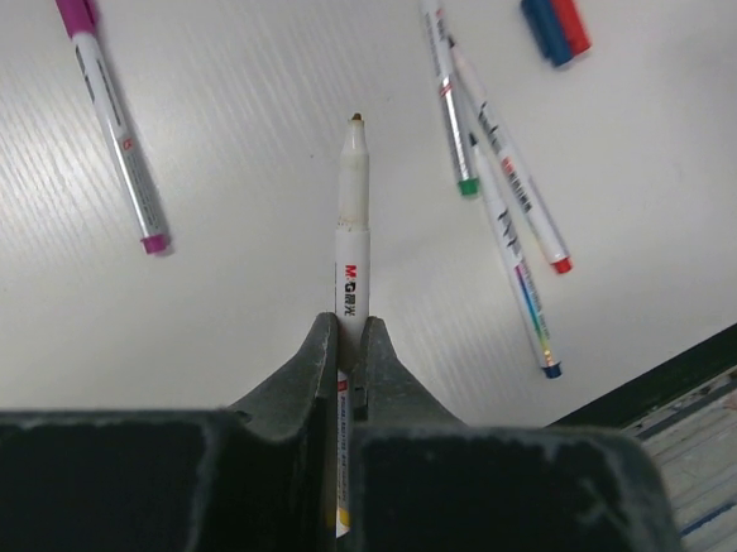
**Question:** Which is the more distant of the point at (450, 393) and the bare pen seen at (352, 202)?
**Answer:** The point at (450, 393) is further away.

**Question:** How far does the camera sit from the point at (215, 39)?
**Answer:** The depth is 0.230 meters.

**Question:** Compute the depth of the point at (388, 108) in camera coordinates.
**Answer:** Estimated at 0.244 meters.

